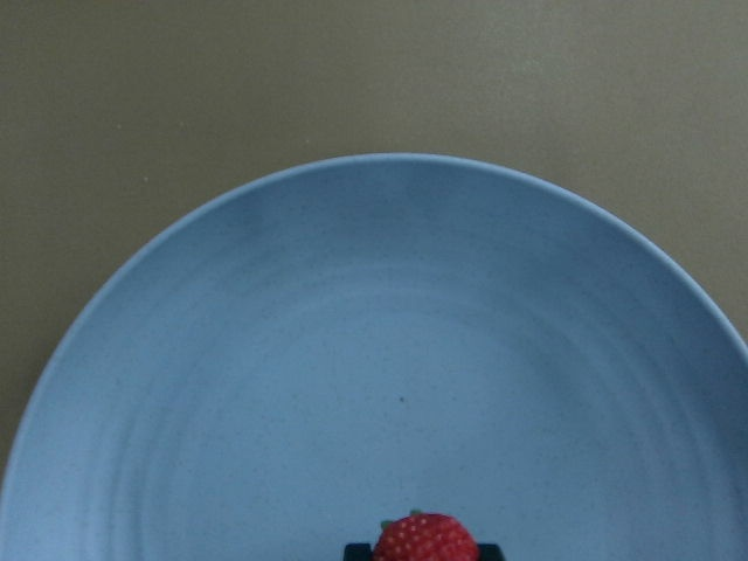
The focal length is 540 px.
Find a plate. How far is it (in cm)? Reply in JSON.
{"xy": [365, 339], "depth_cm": 18.7}
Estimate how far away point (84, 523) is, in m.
0.170
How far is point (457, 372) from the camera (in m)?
0.184
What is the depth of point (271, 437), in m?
0.183
